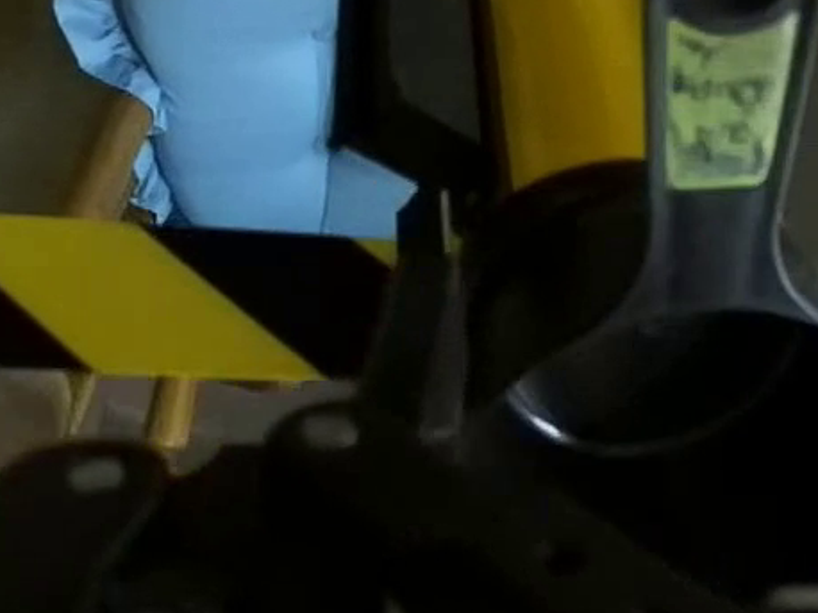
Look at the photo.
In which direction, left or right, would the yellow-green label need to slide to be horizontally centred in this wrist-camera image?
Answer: left
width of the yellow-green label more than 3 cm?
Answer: no
